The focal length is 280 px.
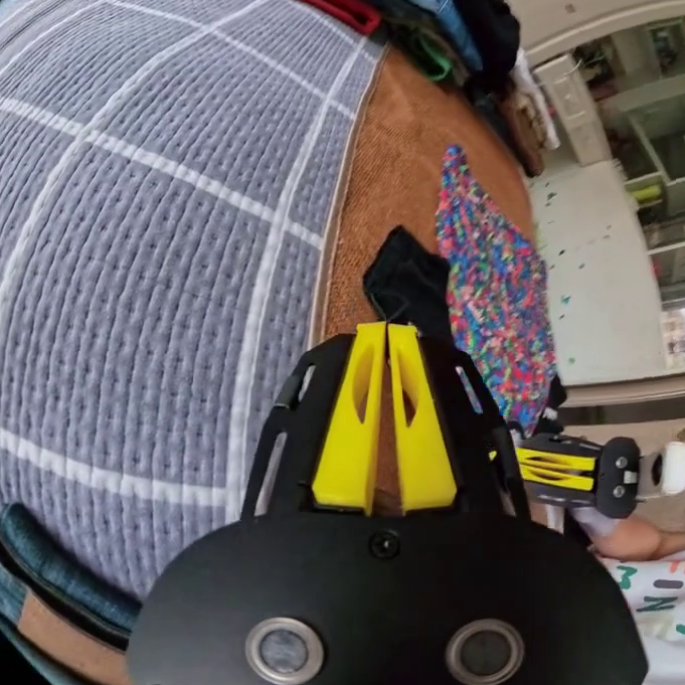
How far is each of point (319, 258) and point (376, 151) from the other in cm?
29.2

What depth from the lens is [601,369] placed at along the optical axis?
1703 millimetres

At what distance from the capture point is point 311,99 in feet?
1.310

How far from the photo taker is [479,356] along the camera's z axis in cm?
58.0

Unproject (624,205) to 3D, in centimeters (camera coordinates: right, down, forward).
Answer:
(248.6, -123.2, 151.0)

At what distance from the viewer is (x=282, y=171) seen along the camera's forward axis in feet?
1.143

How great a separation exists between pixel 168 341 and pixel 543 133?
159.2 centimetres

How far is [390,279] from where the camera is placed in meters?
0.443

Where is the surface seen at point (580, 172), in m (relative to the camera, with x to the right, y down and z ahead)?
(2.356, -1.737, 1.860)

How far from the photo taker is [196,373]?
0.267m

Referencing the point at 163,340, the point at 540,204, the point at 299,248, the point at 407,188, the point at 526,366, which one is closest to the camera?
the point at 163,340

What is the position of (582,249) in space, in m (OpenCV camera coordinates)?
(2.178, -0.845, 1.889)

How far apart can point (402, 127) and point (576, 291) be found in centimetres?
240.6

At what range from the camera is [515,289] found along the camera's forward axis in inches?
30.06

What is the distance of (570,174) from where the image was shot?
1961mm

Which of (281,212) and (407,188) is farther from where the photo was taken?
(407,188)

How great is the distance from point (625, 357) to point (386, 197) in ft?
8.029

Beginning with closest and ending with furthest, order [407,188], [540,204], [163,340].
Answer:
[163,340], [407,188], [540,204]

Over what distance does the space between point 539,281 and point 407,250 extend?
805 mm

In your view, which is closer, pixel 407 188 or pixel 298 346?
pixel 298 346

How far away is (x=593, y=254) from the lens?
1.797 metres

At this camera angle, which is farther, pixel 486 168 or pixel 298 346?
pixel 486 168

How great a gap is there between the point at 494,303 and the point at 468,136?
642mm
